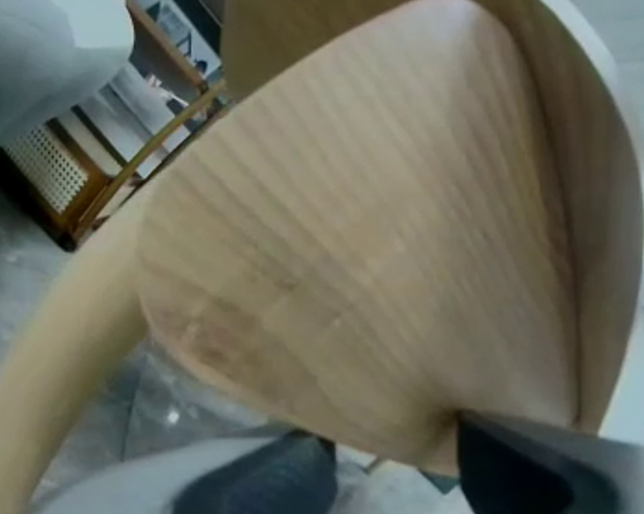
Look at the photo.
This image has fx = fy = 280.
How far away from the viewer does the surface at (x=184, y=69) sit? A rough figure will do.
55 centimetres
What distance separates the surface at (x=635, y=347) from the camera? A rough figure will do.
177 centimetres
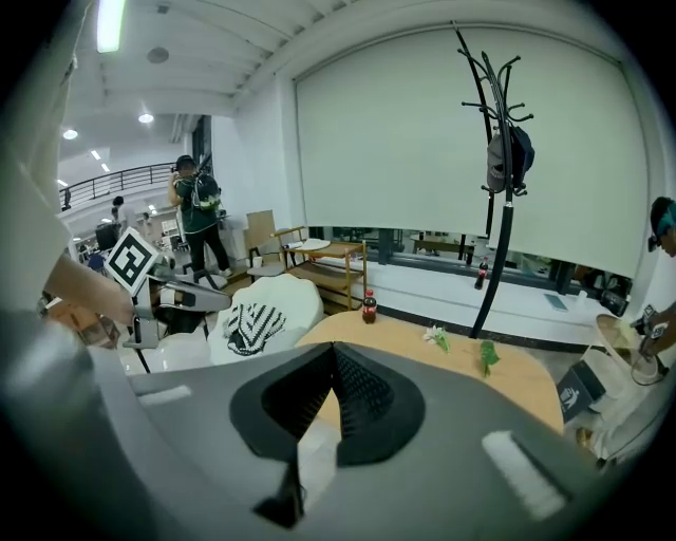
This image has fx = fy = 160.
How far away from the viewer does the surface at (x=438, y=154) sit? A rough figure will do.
90 centimetres
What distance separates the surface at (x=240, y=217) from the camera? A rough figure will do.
236 centimetres
